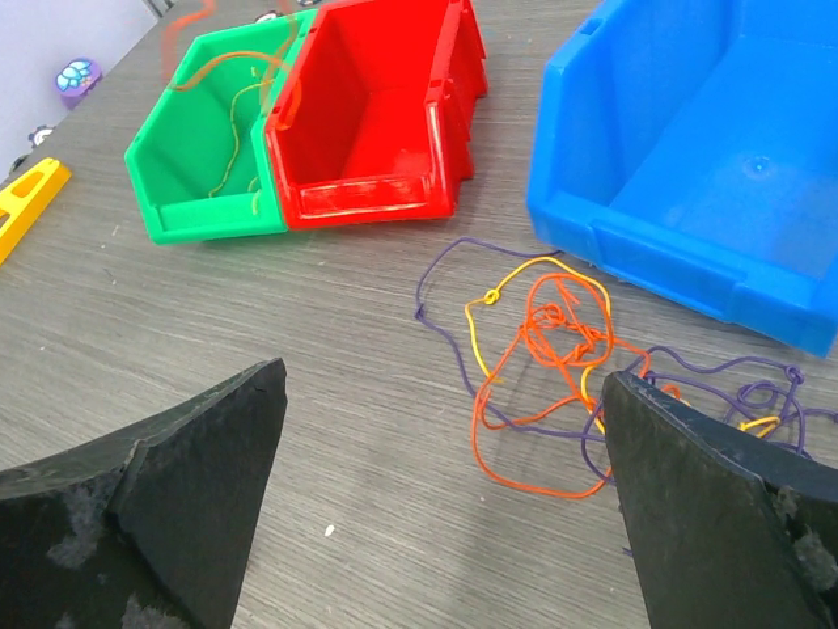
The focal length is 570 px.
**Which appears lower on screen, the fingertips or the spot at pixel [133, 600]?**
the spot at pixel [133, 600]

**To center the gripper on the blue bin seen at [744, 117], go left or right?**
right

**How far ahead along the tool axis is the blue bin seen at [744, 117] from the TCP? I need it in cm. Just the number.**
23.5

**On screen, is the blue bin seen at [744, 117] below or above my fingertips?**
above

